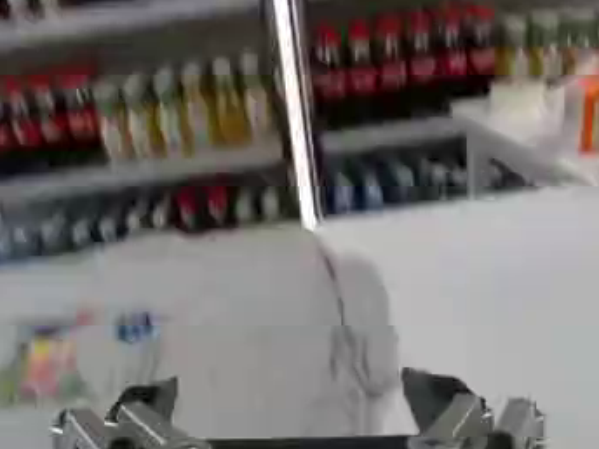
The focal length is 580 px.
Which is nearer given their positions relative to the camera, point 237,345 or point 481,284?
point 237,345

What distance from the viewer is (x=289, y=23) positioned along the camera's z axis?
3.992 ft

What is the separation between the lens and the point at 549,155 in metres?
0.692

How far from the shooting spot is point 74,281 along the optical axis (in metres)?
0.502

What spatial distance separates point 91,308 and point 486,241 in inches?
13.53

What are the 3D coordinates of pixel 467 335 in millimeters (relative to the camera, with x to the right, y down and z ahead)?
(116, 77, 399)

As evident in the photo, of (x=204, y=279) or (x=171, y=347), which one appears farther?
(x=204, y=279)

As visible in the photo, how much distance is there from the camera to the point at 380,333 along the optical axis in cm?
40.8

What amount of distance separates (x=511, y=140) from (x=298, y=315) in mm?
574

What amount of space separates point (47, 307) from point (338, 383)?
0.843ft

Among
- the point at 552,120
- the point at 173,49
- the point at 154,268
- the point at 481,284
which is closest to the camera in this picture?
the point at 481,284

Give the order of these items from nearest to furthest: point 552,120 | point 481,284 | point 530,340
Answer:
point 530,340 → point 481,284 → point 552,120

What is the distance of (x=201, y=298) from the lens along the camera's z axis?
0.461 meters

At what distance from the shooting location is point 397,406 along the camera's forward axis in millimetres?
343

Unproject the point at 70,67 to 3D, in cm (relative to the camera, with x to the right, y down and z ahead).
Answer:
(-53.7, -36.7, 135.5)

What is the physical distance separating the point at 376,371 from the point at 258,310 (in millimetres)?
111

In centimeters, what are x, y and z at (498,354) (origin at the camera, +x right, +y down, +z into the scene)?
(13.1, 8.6, 37.8)

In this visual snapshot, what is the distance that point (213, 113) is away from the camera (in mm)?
1358

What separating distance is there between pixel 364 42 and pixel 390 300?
993 mm

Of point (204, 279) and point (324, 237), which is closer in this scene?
point (204, 279)

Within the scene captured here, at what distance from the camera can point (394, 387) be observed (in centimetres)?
35.7

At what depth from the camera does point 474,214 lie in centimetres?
56.6

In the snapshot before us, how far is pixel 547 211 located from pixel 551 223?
0.087 feet
